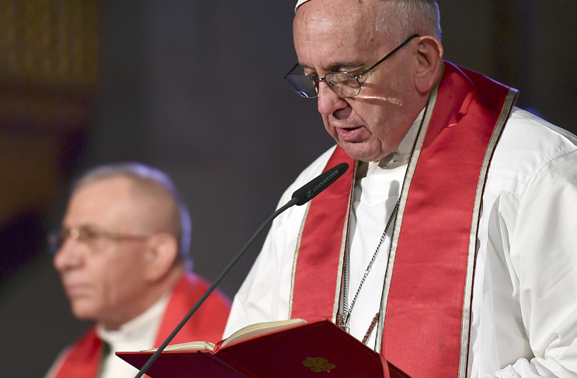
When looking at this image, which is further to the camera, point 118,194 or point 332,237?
point 118,194

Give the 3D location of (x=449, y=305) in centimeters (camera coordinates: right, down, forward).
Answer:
(46, 33, 448)

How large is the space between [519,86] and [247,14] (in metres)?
1.68

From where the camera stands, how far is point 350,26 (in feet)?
15.3

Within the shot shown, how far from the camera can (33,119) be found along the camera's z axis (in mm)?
9238

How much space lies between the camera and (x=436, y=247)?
4.66 m

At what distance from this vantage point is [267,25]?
30.6 feet

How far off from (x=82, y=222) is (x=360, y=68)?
4474 millimetres

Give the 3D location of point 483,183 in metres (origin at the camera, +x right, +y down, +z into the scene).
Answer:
(0.57, -0.02, 4.57)

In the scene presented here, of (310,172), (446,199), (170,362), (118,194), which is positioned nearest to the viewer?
(170,362)

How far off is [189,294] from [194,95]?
4.27 ft

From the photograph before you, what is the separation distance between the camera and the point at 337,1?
4764mm

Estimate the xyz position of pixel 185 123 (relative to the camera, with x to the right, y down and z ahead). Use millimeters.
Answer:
(-608, -384, 9266)

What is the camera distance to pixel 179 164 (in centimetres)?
920

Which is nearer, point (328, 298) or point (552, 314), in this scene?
point (552, 314)

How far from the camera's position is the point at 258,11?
9370mm

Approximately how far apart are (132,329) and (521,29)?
284 centimetres

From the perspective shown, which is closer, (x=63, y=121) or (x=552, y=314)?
(x=552, y=314)

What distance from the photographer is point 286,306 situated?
17.2 ft

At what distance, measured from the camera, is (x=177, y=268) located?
28.9 ft

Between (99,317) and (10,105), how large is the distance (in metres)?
1.40

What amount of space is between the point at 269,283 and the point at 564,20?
3875mm

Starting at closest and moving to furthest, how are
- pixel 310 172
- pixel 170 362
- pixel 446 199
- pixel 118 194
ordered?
pixel 170 362 < pixel 446 199 < pixel 310 172 < pixel 118 194
